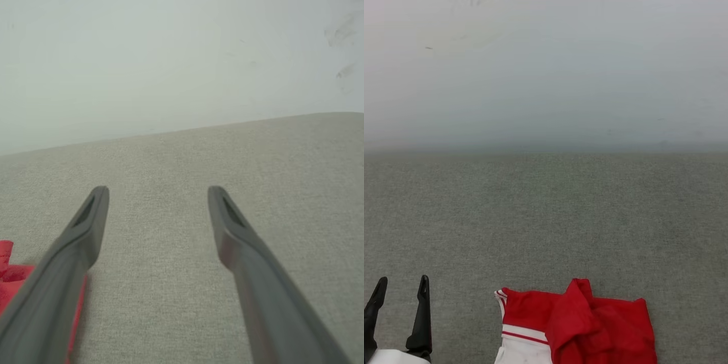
The point at x=355, y=53 appears at a camera distance of 59.1 centimetres.
Of the point at x=240, y=137 and the point at x=124, y=335, the one sitting further away is the point at x=240, y=137.
The range from the camera to the point at x=130, y=276 is 25.9 centimetres.
The scene depth at the point at x=45, y=121 is 69.2 centimetres.
